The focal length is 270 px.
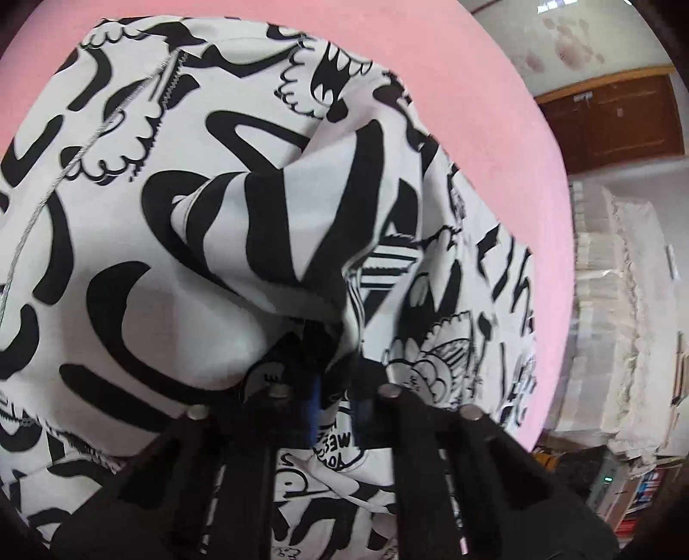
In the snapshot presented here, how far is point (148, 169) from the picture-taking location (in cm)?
10.5

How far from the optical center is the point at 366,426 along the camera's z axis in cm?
7.8

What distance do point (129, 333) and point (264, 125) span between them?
5.49 inches

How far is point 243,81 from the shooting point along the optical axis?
0.130m

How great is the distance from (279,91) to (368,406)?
18.4 cm

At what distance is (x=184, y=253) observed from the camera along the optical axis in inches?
4.62

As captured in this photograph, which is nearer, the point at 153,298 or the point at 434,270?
the point at 153,298

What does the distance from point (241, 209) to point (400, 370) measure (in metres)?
0.145

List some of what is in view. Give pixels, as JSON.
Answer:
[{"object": "wooden door", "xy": [616, 116]}, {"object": "pink bed sheet", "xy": [495, 142]}]

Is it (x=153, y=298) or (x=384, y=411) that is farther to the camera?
(x=153, y=298)

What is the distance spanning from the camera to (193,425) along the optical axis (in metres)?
0.061

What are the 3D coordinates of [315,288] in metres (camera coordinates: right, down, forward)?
(-0.008, 0.005, 0.093)

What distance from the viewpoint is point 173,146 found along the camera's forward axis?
112 mm

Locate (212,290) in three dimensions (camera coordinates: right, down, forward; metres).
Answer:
(-0.064, 0.008, 0.125)

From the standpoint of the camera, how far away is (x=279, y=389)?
0.084 metres

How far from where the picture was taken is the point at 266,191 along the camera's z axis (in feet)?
0.321

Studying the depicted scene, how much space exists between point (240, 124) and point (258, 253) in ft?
0.309
